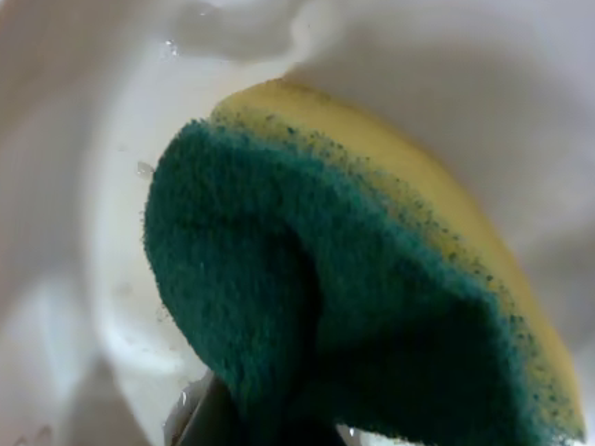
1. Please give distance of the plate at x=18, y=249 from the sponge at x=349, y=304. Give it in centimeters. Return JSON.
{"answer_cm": 7.5}
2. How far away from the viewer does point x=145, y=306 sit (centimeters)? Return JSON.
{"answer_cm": 10.7}
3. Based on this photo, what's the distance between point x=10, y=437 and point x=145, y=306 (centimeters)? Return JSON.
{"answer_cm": 4.5}
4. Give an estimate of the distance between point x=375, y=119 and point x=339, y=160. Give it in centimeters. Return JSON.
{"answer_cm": 1.9}
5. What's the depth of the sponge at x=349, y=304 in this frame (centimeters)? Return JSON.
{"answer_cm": 8.6}
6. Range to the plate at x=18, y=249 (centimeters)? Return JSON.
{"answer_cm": 9.8}
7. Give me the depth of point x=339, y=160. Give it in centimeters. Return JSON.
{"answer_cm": 8.2}
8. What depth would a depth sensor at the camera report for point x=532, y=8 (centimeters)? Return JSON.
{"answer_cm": 8.3}
